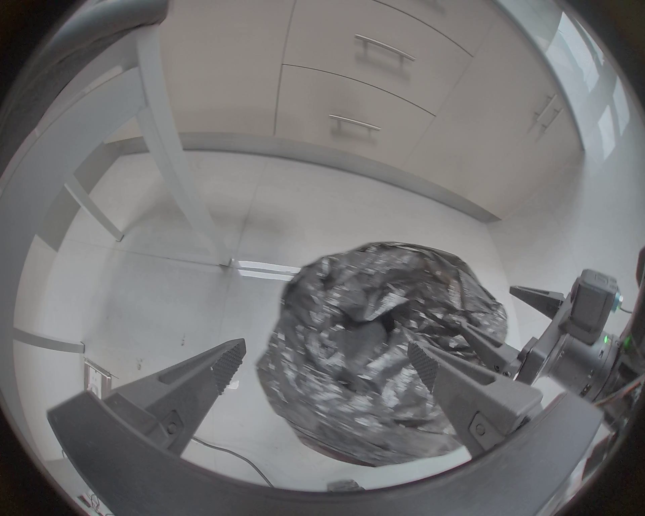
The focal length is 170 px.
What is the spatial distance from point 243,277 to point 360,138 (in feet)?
1.732

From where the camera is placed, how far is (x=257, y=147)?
55.5 centimetres

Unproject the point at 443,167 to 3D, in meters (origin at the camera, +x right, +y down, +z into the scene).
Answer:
(0.455, -0.343, 0.527)

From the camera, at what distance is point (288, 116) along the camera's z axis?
0.415 meters

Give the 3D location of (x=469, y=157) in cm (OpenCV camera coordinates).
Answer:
(53.9, -37.1, 46.1)

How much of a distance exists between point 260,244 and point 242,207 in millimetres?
139

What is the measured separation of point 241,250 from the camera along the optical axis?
40.7cm

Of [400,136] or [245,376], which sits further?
[400,136]

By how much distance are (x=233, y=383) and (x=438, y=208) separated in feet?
3.242

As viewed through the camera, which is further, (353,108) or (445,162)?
(445,162)

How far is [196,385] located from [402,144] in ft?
2.217

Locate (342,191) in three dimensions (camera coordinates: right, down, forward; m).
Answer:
(0.069, -0.237, 0.591)

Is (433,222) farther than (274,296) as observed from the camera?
Yes

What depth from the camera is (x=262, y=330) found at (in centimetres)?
34.2

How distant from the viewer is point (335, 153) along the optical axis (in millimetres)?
578

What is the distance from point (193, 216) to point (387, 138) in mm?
564

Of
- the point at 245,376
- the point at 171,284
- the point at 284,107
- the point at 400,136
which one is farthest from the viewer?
the point at 400,136

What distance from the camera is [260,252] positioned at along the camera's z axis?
418 mm

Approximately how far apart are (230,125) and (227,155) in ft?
0.479

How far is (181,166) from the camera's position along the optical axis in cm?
15.0

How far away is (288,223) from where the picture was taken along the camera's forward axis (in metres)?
0.476

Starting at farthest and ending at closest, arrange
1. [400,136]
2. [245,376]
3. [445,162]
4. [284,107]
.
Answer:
1. [445,162]
2. [400,136]
3. [284,107]
4. [245,376]

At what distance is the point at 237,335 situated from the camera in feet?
1.059
